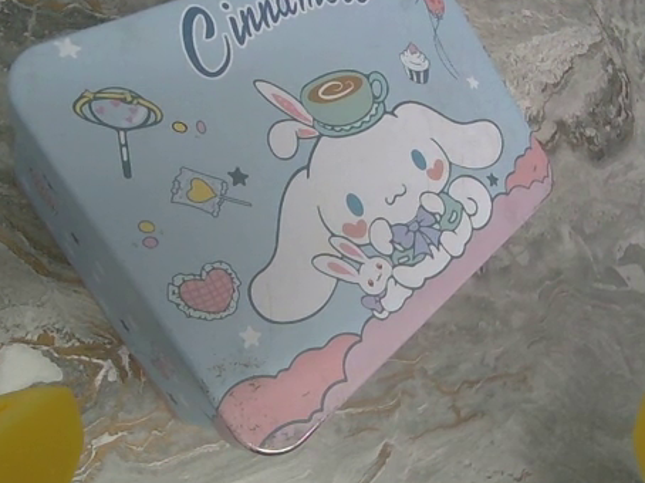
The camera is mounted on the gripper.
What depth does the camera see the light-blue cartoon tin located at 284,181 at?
17.2 cm

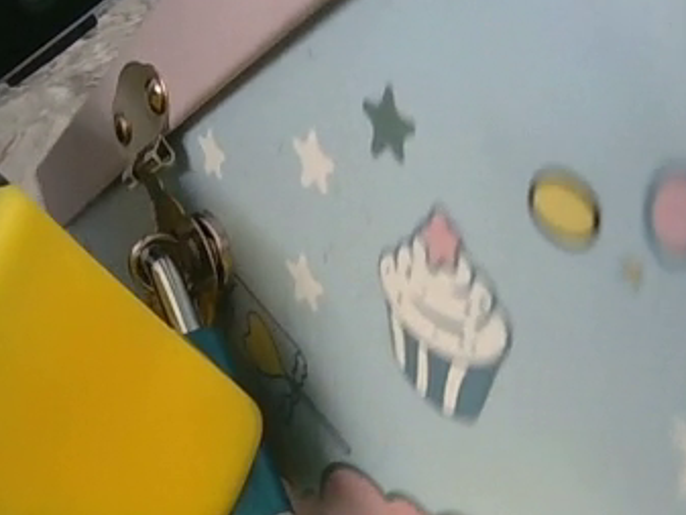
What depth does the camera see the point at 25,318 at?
7.1 cm

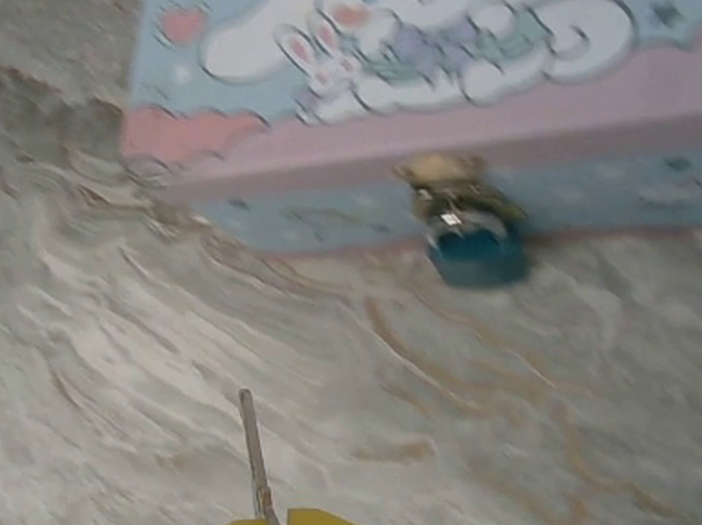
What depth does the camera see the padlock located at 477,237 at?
19.8 cm

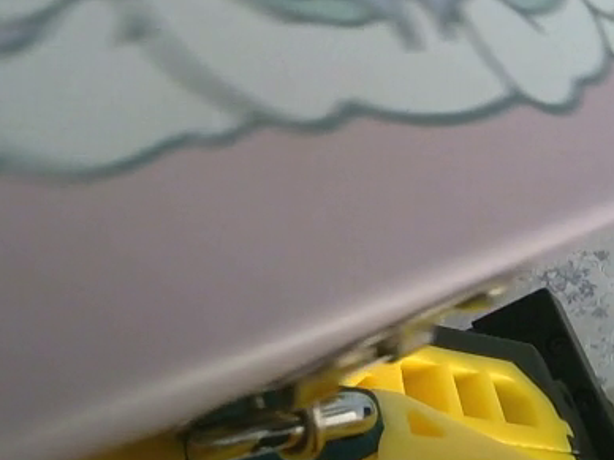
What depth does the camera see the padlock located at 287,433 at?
7.4 cm

